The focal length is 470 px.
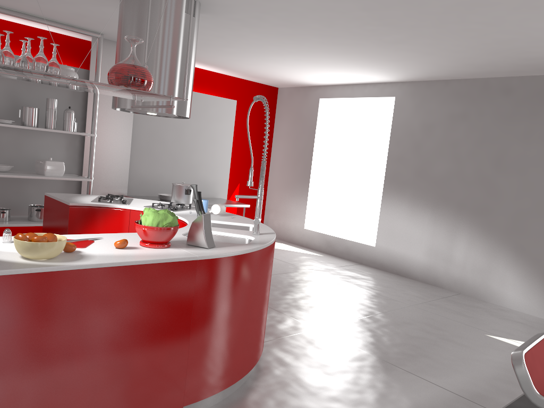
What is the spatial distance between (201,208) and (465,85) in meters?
4.44

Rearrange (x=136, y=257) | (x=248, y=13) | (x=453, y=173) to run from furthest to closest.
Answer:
(x=453, y=173)
(x=248, y=13)
(x=136, y=257)

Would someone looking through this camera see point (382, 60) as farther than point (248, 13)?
Yes

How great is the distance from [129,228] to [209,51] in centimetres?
293

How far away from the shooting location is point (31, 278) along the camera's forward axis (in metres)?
1.82

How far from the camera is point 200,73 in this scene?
711 centimetres

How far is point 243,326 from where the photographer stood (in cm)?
269

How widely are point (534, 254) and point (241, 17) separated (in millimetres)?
3947

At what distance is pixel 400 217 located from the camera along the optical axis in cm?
638

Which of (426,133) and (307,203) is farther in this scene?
(307,203)

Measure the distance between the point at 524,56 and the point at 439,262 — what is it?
263cm

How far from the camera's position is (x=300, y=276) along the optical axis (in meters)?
5.73

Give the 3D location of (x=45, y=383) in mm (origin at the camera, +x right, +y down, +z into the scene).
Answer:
(-919, 729, 1911)

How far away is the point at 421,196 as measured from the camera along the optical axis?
6.16 meters

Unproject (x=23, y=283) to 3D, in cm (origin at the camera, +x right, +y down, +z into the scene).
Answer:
(-95, 31, 180)

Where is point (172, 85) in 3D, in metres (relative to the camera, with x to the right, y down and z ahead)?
(-0.78, -0.94, 3.73)

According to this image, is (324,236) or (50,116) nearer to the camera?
(50,116)

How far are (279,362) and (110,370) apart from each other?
1443 mm

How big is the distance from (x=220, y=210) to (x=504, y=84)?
377 cm

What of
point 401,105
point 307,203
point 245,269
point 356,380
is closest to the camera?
point 245,269

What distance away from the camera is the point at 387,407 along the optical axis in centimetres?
281

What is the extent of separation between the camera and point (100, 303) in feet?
6.62

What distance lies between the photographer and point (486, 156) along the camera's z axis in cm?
554
